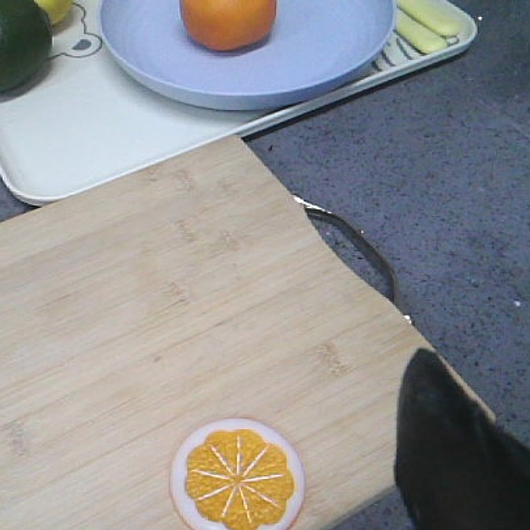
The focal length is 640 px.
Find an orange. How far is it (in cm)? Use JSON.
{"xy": [221, 25], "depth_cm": 46.7}
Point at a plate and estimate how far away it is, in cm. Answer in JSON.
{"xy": [323, 42], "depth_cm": 50.9}
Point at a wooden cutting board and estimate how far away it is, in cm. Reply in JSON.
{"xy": [172, 300], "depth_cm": 34.5}
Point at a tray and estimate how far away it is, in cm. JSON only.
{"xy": [84, 127], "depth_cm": 45.9}
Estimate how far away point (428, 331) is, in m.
0.343
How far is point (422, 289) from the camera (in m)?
0.360
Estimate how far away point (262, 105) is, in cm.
44.0
